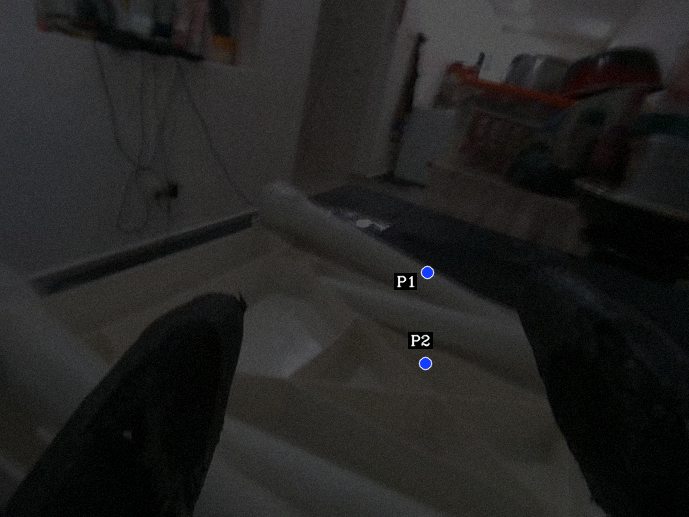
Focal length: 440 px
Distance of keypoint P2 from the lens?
11.8 inches
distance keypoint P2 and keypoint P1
4.3 inches
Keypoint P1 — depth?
15.4 inches
